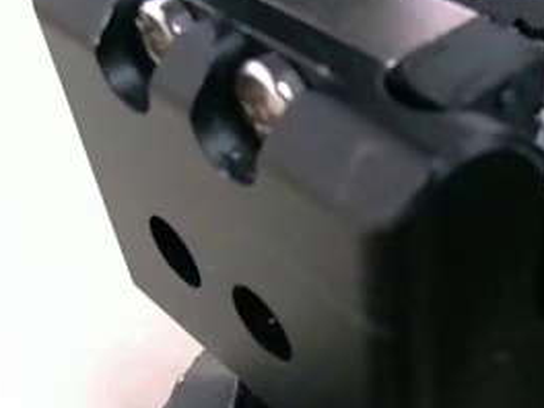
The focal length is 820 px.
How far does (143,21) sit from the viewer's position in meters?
0.062

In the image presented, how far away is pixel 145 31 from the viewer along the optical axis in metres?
0.063

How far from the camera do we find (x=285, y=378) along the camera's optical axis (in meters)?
0.060

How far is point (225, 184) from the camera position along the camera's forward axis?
56 mm

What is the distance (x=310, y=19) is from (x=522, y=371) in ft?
0.089

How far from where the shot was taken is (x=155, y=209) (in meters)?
0.064

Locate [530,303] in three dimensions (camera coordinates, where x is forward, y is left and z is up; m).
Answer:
(0.051, -0.017, -0.006)

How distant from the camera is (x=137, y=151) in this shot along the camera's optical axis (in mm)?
63

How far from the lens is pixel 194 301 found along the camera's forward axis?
66 mm

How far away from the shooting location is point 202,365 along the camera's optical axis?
76mm

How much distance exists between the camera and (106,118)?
65 millimetres

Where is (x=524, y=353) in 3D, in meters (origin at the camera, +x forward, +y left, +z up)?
(0.052, -0.017, -0.010)

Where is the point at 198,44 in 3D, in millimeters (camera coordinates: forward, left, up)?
(57, 5, 10)
